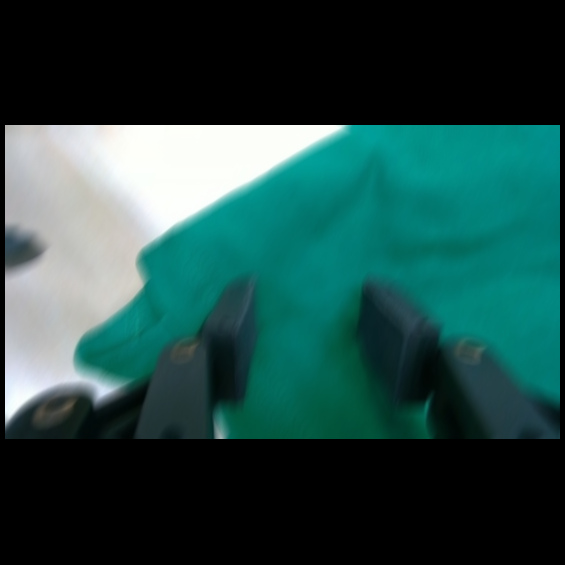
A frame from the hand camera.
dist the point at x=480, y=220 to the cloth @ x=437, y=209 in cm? 1.7 cm
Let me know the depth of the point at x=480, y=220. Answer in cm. 11.0 cm
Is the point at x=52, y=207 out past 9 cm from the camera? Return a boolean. true
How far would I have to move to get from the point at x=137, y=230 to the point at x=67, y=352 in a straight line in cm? 6.0 cm
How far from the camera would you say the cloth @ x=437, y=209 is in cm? 11.3 cm
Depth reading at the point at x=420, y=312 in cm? 7.6 cm
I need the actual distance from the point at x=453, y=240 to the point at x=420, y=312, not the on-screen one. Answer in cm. 4.9 cm
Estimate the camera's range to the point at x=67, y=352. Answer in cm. 11.7 cm
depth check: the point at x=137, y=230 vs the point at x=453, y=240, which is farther the point at x=137, y=230
